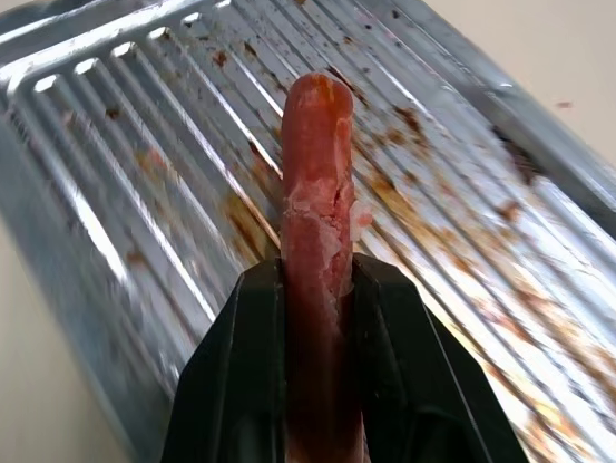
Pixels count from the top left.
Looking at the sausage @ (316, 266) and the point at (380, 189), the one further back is the point at (380, 189).
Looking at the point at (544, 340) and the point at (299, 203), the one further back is the point at (544, 340).
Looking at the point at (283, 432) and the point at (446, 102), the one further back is the point at (446, 102).
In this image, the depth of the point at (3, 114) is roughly 13 cm.
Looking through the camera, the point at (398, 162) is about 14 cm away.
